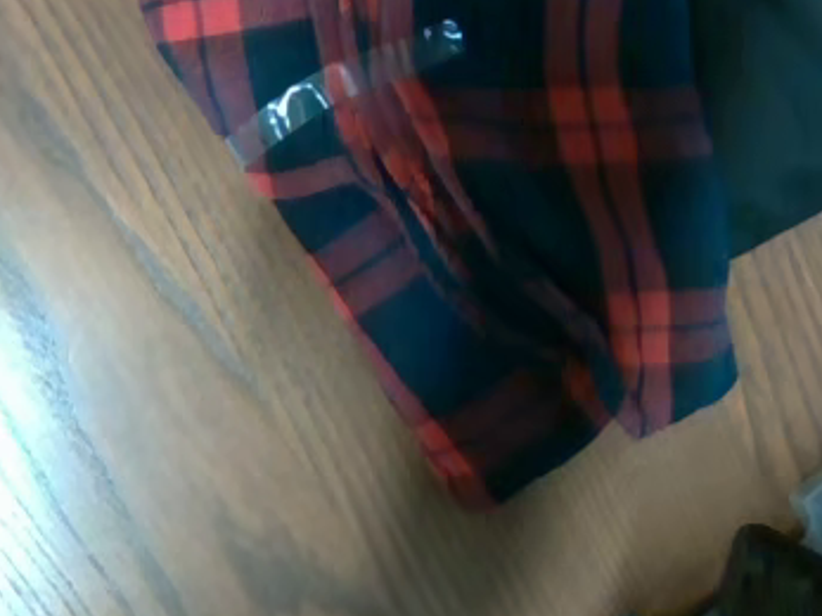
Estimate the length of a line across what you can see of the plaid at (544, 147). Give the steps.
True size ≈ 16.4 cm
Edges: (264, 193), (699, 122)
Size in the image = sqrt((699 - 264)^2 + (193 - 122)^2) = 441 px
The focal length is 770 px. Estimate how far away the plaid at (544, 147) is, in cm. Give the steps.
Distance = focal length * true size / size in the image = 770 * 16.4 / 441 = 28.6 cm
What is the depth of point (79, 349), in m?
0.289
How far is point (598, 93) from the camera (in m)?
0.277
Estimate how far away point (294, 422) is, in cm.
31.1
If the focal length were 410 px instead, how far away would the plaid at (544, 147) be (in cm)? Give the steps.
Distance = focal length * true size / size in the image = 410 * 16.4 / 441 = 15.2 cm
